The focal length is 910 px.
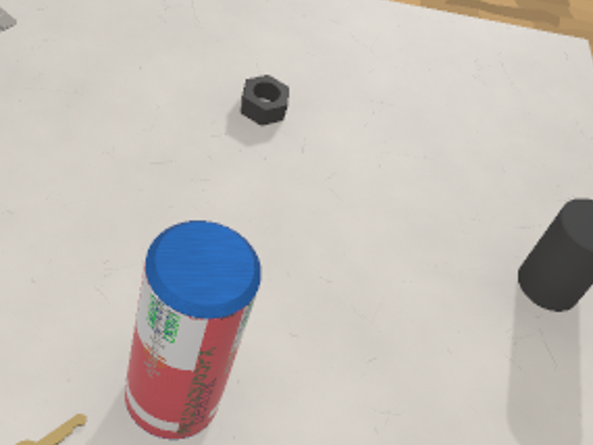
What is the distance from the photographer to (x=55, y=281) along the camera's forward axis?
539 mm

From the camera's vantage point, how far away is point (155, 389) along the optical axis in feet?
1.489

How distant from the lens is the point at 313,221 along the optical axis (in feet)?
2.005

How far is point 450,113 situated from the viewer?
0.706 metres

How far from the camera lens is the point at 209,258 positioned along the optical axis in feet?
1.343

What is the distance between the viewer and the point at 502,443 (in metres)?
0.541

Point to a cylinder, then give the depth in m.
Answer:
(573, 254), 0.566 m

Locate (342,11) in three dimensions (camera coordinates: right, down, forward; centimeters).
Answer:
(3.8, -17.6, 75.5)

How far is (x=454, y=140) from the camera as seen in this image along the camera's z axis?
0.689 m

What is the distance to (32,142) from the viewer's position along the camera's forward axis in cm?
59.9

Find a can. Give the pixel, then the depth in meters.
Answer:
(188, 325), 0.400 meters
